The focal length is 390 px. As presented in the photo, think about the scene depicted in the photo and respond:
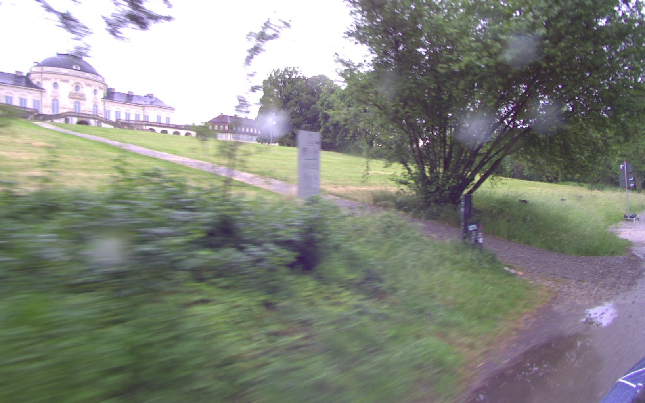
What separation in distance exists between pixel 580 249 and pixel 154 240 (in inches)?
375

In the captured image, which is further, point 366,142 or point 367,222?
point 366,142

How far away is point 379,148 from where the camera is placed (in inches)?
508

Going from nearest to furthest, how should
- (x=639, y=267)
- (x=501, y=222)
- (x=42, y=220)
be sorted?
(x=42, y=220), (x=639, y=267), (x=501, y=222)

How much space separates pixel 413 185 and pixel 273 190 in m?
4.18

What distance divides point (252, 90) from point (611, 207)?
18.9m

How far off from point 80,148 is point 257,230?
16.2 m

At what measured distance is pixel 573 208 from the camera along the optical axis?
13.7 m

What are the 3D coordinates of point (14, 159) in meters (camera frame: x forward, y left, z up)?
(11.75, 9.35, 1.24)

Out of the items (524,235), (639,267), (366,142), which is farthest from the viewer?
(366,142)

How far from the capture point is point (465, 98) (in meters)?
9.37

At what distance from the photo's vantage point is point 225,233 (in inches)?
209

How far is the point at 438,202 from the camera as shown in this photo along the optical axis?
11.0 m

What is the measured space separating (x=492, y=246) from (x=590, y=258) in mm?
1973

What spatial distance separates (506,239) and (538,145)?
289cm

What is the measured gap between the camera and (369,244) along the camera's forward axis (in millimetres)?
6815

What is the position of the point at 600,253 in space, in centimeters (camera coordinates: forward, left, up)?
(893, -619, -112)

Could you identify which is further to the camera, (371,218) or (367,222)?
(371,218)

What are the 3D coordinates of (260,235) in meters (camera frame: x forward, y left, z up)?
(5.10, 0.80, -0.42)

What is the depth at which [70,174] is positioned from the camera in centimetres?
1027

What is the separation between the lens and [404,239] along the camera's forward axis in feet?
23.5

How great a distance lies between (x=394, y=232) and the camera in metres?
7.26

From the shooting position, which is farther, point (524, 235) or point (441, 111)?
point (441, 111)
